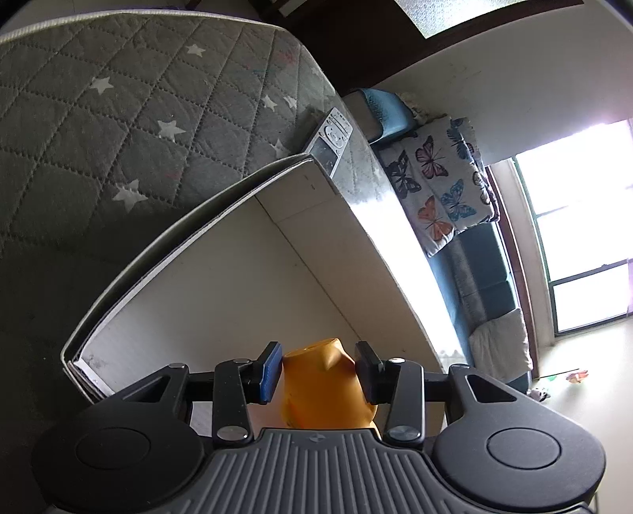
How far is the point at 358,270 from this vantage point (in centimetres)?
24.2

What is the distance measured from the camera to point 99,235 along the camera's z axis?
0.124 m

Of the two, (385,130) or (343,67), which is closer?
(385,130)

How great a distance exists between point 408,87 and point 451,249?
3.410 feet

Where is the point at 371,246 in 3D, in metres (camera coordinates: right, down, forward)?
(0.040, -0.023, 0.222)

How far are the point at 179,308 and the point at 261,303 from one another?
0.059 m

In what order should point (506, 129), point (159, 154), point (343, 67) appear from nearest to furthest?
point (159, 154), point (506, 129), point (343, 67)

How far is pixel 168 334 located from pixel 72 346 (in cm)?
7.2

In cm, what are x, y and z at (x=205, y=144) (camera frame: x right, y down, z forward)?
(-8.5, -9.9, 19.3)

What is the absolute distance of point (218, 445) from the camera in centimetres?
5.9

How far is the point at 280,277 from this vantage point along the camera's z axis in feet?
0.691

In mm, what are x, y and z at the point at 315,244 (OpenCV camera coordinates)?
(-3, -26, 239)

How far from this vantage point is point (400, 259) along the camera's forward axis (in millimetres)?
390

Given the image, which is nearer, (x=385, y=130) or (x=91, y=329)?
(x=91, y=329)

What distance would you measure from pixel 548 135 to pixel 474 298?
117.5cm

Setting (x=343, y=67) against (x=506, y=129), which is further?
(x=343, y=67)

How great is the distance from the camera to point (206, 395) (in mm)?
85

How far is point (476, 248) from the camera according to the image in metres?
1.619

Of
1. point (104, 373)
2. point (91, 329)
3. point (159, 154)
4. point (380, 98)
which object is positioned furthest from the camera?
point (380, 98)

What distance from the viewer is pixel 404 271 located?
39.2 centimetres

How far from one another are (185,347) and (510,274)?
2024 mm

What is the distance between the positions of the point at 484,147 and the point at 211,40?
5.649 feet

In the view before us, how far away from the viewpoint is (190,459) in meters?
0.050
